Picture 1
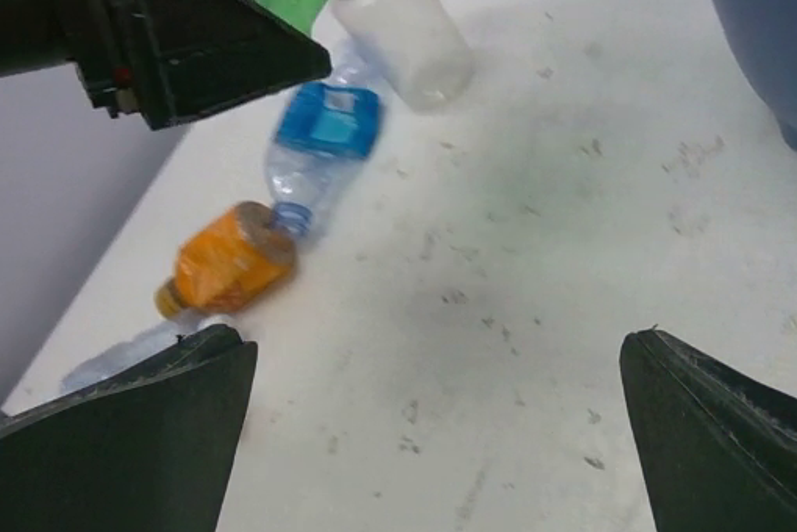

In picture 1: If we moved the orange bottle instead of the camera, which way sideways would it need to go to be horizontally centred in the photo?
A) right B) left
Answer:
A
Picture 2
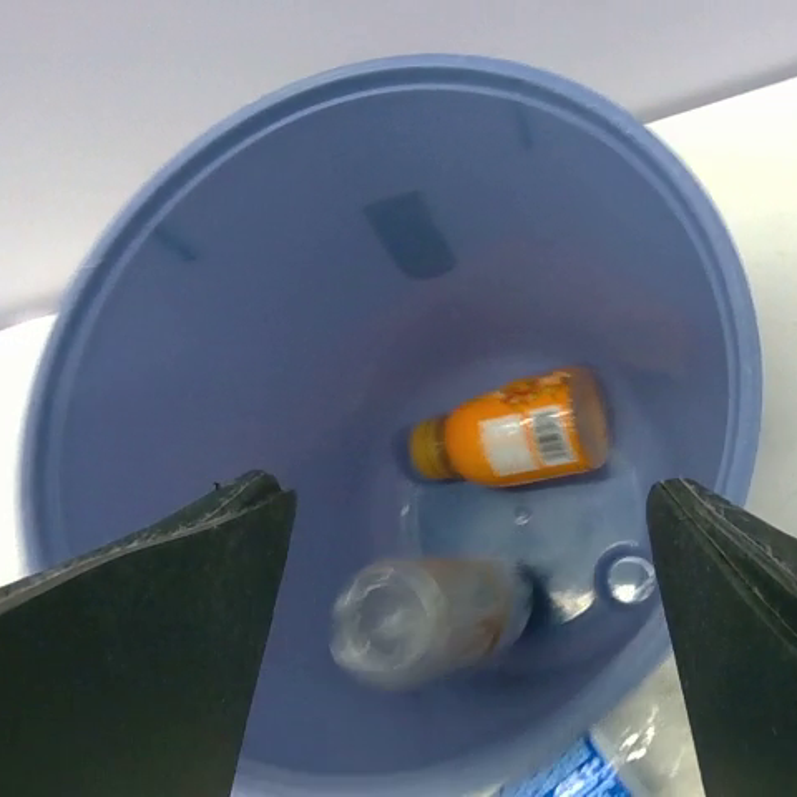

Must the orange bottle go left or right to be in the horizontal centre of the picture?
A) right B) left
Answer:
B
